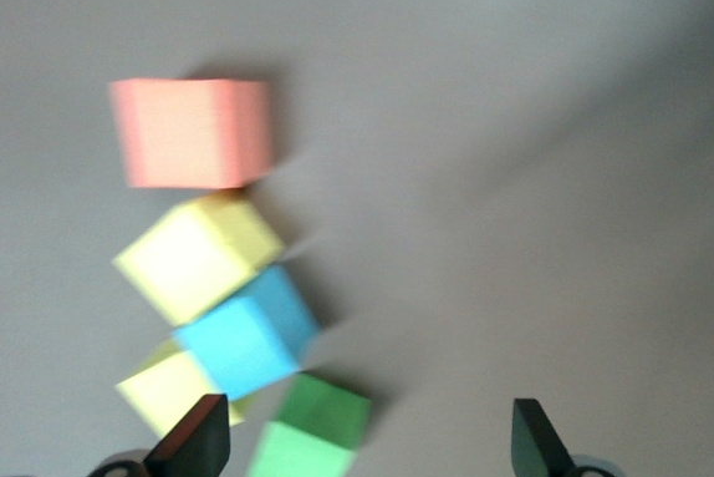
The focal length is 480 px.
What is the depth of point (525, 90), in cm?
31.0
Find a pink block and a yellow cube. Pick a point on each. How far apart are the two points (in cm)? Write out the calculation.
Pink block: pixel (189, 132), depth ≈ 27.8 cm
Yellow cube: pixel (212, 244), depth ≈ 29.8 cm
Offset in the image plane ≈ 6.5 cm
Depth offset = 29.8 − 27.8 = 2.0 cm
Total distance = √(offset in the image plane² + depth offset²) = √(6.5² + 2.0²) = 6.8 cm
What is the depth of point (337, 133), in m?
0.329
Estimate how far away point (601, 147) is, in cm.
31.7
